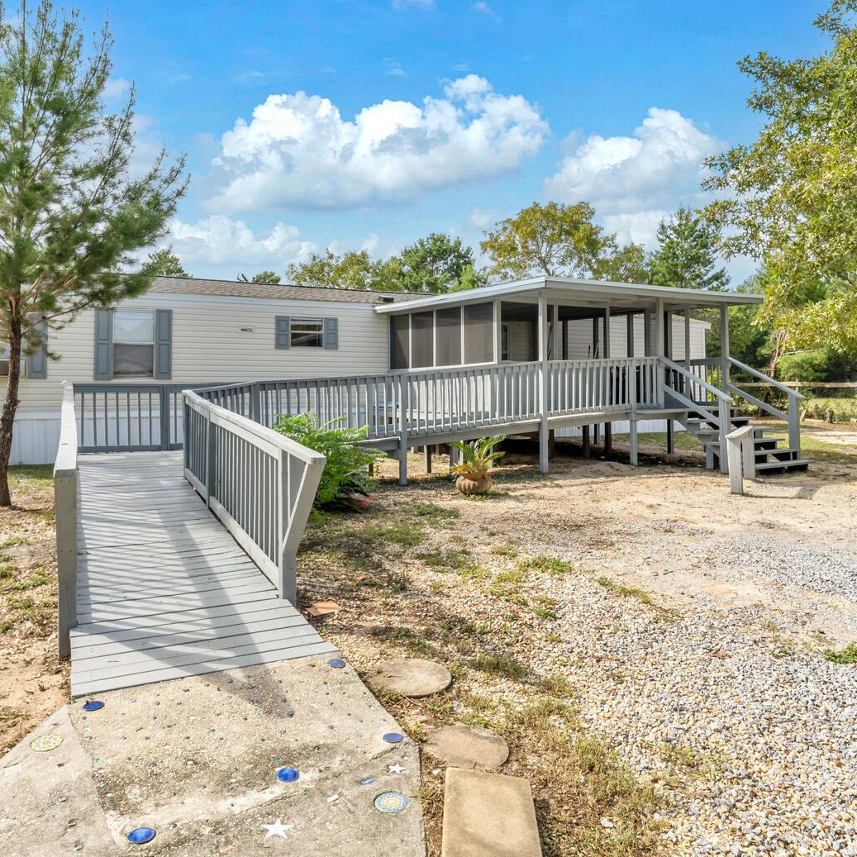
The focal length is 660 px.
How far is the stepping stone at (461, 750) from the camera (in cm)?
267.4
